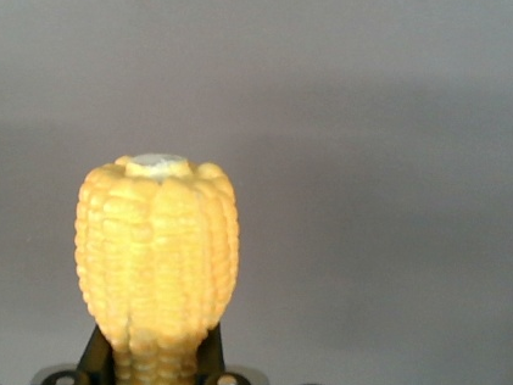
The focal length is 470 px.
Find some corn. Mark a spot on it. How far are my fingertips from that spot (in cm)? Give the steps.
Where the fingertips would meet: pixel (160, 347), depth: about 16.4 cm
Corn: pixel (157, 216), depth: about 12.6 cm
Forward = object depth - fingertip depth = 12.6 - 16.4 = -3.8 cm
Right of the fingertips: about 0.2 cm
Down from the fingertips: about -4.9 cm
Distance = sqrt(forward^2 + right^2 + down^2) = sqrt((-3.8)^2 + 0.2^2 + (-4.9)^2) = 6.2 cm
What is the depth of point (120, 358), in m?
0.137
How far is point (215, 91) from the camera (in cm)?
30.6
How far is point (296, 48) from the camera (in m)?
0.296
